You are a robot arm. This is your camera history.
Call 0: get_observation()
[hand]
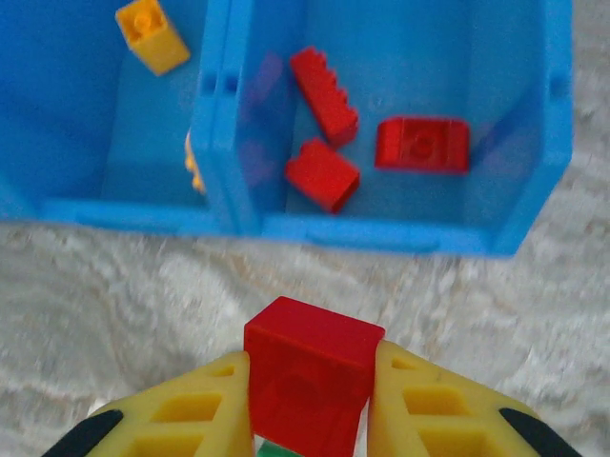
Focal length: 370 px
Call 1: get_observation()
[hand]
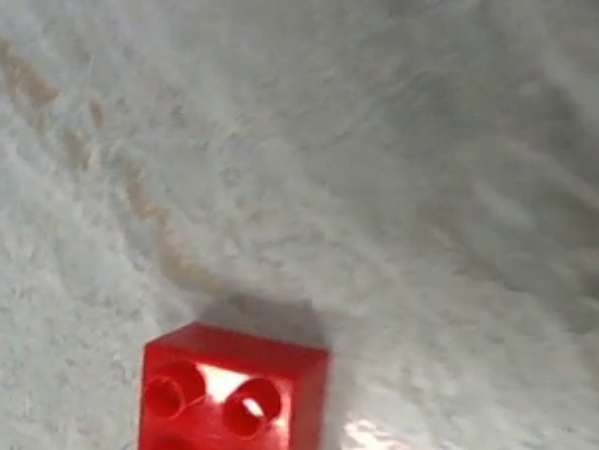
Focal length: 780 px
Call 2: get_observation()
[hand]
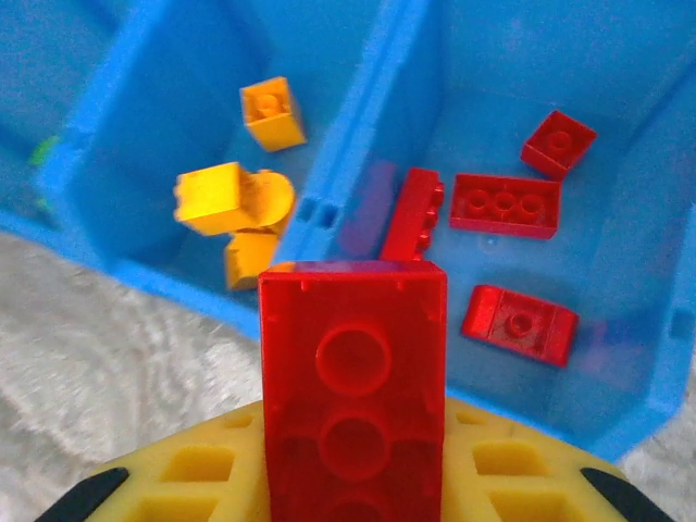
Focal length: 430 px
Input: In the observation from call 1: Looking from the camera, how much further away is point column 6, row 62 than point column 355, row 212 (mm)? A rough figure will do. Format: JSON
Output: {"result_mm": 26}
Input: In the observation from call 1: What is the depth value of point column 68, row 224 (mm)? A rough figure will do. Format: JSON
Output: {"result_mm": 175}
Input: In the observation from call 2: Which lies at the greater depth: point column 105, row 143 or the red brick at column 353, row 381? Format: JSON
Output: {"result": "point column 105, row 143"}
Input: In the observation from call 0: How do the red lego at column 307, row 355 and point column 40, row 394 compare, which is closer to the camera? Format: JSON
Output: {"result": "red lego at column 307, row 355"}
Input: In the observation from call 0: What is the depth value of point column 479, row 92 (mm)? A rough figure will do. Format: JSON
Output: {"result_mm": 242}
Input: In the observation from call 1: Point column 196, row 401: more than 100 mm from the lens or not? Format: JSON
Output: {"result": true}
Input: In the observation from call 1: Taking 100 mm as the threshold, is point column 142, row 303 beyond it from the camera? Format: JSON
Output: {"result": true}
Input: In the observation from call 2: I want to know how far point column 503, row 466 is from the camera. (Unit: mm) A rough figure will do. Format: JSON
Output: {"result_mm": 70}
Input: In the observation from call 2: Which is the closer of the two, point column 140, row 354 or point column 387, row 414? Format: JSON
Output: {"result": "point column 387, row 414"}
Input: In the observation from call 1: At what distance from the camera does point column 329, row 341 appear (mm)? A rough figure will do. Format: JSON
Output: {"result_mm": 155}
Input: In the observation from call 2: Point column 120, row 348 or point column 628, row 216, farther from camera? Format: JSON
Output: {"result": "point column 120, row 348"}
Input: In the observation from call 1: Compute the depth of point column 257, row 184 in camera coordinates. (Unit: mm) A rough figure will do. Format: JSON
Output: {"result_mm": 157}
